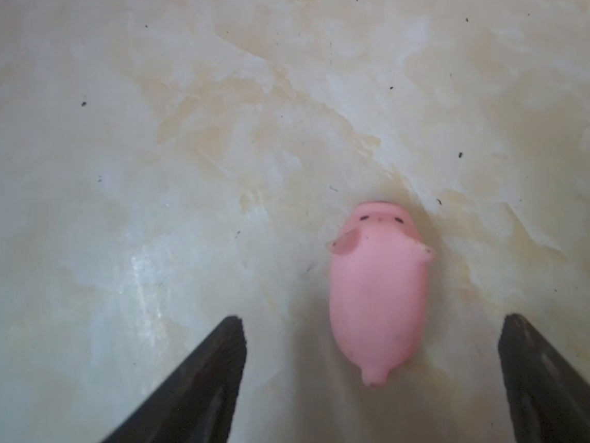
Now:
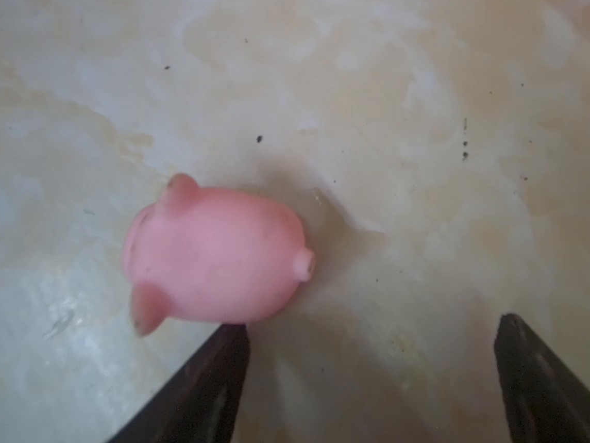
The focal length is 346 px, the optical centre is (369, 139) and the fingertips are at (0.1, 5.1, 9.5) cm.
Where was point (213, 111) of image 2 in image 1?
[425, 127]
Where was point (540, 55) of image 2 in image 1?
out of view
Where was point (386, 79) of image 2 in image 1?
[565, 122]
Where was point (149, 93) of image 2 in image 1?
[378, 105]
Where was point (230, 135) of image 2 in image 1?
[438, 148]
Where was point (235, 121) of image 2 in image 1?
[441, 137]
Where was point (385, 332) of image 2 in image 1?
[562, 336]
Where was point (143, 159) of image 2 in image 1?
[372, 155]
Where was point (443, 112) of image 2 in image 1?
out of view
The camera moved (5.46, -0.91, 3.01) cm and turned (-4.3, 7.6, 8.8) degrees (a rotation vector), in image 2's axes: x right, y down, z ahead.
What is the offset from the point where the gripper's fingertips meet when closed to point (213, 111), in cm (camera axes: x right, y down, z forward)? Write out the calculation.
Same point in image 1: (425, 127)
Lens distortion: small
Corrected for the turn = (425, 127) rotated by (4.3, -7.6, -8.8) degrees = (375, 96)
Shift in x = 375 − 213 = 162 px
Pixels from centre = 375 − 369 = 6 px
Depth = (focal length × move right − pixels from centre × move ahead) ÷ shift = (346 × 5.46 − 6 × 3.01) ÷ 162 = (1889.16 − 18.06) ÷ 162 = 1871.1 ÷ 162 = 11.5 cm
Right of the camera = (x − centre x) × depth ÷ focal length = (213 − 369) × 11.5 ÷ 346 = -5.2 cm
Down from the camera = (y − centre y) × depth ÷ focal length = (111 − 139) × 11.5 ÷ 346 = -0.9 cm
Offset = (right, down, depth) − fingertips = (-5.2, -0.9, 11.5) − (0.1, 5.1, 9.5) = (-5.3, -6.0, 2.0) cm
Between the fingers? no
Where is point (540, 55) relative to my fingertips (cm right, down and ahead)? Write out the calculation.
Same point in image 1: out of view, so can't triangulate
Depth ≈ 13.6 cm
Right of the camera ≈ 6.7 cm
Down from the camera ≈ -3.1 cm
Offset = (right, down, depth) − fingertips = (6.7, -3.1, 13.6) − (0.1, 5.1, 9.5) = (6.6, -8.2, 4.1) cm
Between the fingers? no
